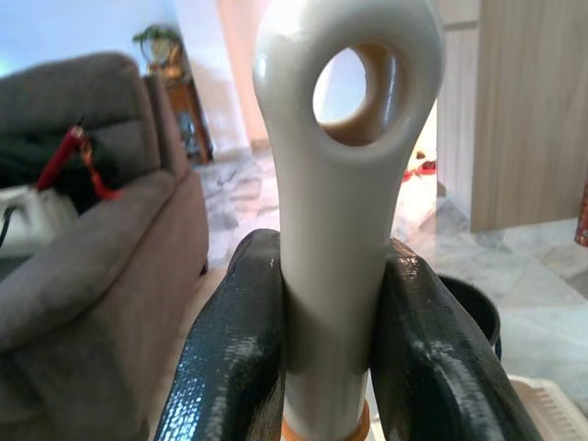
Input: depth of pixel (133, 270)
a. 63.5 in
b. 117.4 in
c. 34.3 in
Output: c. 34.3 in
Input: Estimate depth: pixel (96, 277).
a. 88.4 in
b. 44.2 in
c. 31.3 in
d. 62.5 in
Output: c. 31.3 in
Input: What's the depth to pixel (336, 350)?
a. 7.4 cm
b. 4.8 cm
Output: a. 7.4 cm
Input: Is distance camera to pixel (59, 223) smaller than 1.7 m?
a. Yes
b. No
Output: a. Yes
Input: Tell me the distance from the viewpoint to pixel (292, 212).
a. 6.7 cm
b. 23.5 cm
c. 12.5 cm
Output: a. 6.7 cm
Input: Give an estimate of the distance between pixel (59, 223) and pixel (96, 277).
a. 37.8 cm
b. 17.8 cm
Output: a. 37.8 cm
